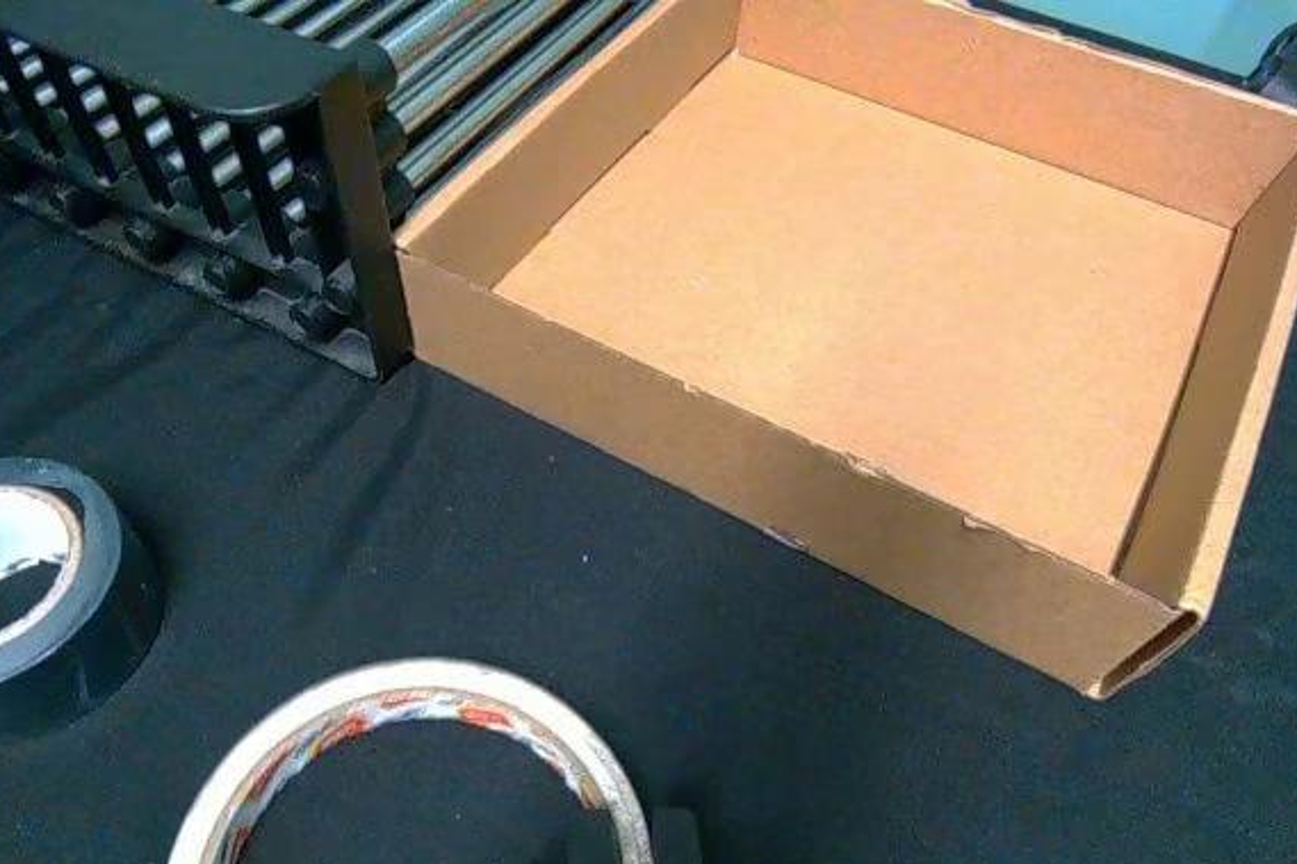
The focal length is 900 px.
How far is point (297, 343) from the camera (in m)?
0.256
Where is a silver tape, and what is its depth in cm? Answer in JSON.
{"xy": [101, 602], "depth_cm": 18.7}
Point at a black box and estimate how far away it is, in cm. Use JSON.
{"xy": [185, 58], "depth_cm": 18.1}
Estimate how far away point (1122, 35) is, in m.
0.367
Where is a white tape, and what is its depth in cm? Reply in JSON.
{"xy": [331, 716], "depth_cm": 19.3}
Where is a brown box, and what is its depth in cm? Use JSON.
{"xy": [871, 274], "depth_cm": 28.0}
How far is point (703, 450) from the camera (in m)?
0.218
